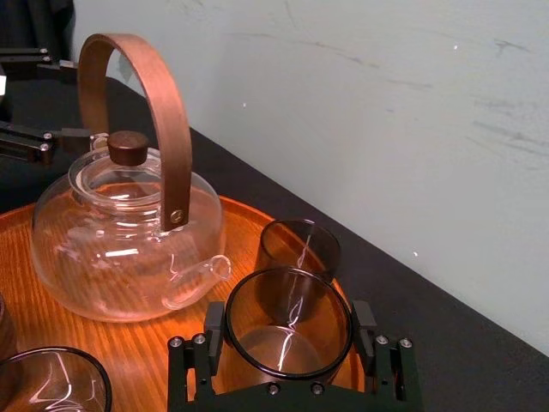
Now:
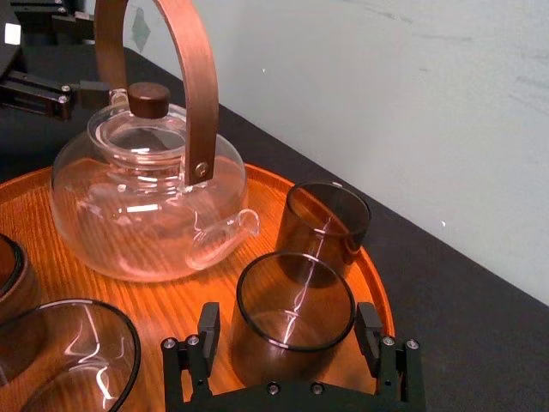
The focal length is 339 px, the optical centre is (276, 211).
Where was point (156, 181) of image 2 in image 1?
[134, 226]
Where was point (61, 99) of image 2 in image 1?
[42, 147]
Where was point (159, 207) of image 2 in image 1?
[136, 251]
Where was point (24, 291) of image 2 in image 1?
[0, 340]
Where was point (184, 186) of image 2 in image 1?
[161, 232]
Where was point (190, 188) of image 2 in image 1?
[166, 233]
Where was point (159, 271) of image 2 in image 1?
[138, 311]
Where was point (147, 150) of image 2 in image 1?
[126, 196]
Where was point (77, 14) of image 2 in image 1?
[62, 62]
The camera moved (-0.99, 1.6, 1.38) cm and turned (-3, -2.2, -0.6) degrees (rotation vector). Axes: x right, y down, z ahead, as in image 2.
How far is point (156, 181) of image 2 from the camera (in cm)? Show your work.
In image 1: (134, 226)
Lens distortion: small
Corrected for the turn = (134, 226) rotated by (3, 2.2, 0.6) degrees = (149, 207)
Shift in y = 207 - 181 = 26 px
Pixels from centre = 207 - 211 = -4 px
Depth = (focal length · move down - pixels from centre · move ahead) / shift = (339 · 1.6 - (-4) · 1.38) / 26 = (542.4 - (-5.52)) / 26 = 547.92 / 26 = 21.1 cm
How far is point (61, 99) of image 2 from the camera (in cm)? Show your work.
In image 1: (42, 147)
Lens distortion: small
Corrected for the turn = (42, 147) rotated by (3, 2.2, 0.6) degrees = (59, 128)
Shift in y = 128 - 99 = 29 px
Pixels from centre = 128 - 211 = -83 px
Depth = (focal length · move down - pixels from centre · move ahead) / shift = (339 · 1.6 - (-83) · 1.38) / 29 = (542.4 - (-114.54)) / 29 = 656.94 / 29 = 22.7 cm
